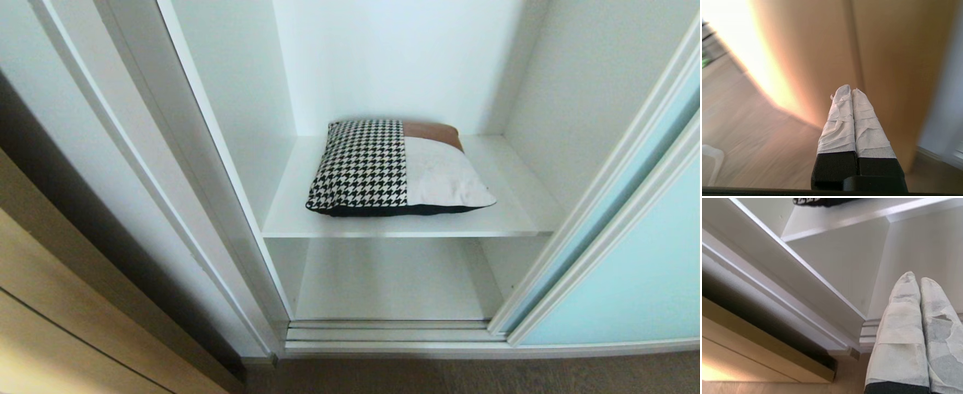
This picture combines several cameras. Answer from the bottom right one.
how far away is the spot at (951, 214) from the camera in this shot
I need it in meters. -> Approx. 1.095 m.
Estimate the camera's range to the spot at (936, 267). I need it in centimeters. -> Approx. 101.8 cm.
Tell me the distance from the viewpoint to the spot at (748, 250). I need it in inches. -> Approx. 30.3 in.
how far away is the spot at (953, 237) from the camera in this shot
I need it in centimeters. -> Approx. 103.5 cm.
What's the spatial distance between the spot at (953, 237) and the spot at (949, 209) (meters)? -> Approx. 0.146 m.
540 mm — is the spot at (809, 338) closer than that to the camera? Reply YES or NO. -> NO.
